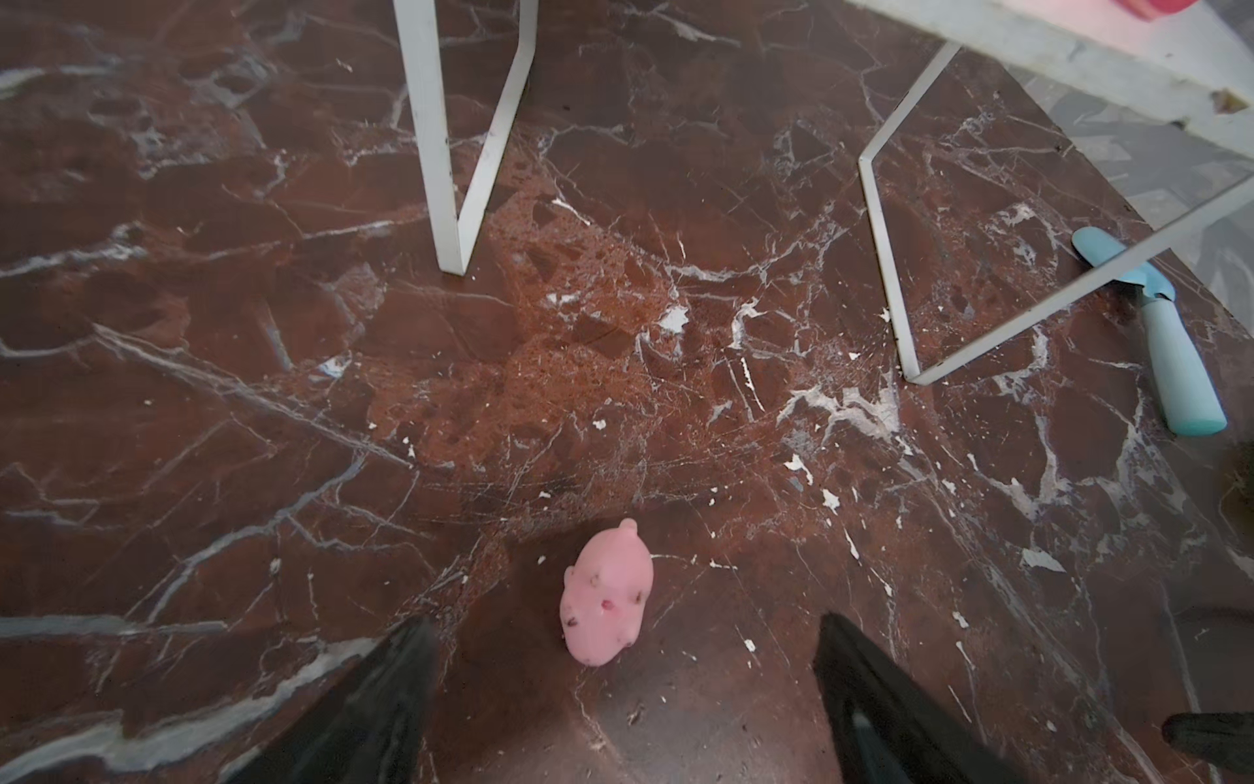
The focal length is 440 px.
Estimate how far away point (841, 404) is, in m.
0.26
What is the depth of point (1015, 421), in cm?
28.9
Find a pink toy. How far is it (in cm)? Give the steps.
Position in the image: (611, 573)
Opposite edges: (564, 580), (645, 601)
Span in pixels = sqrt((645 - 564)^2 + (601 - 580)^2) = 84 px
True span: about 3.1 cm
Depth = focal length * true span / span in pixels = 440 * 3.1 / 84 = 16.2 cm
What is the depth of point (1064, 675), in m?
0.22
